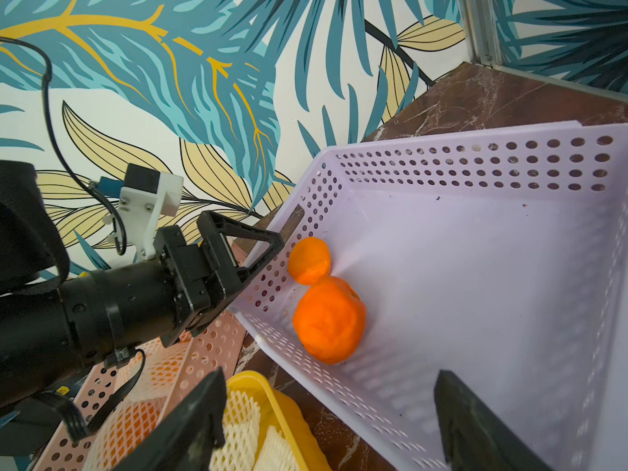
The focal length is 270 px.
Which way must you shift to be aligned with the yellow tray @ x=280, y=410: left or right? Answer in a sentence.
To center on the yellow tray @ x=280, y=410, the arm must translate left.
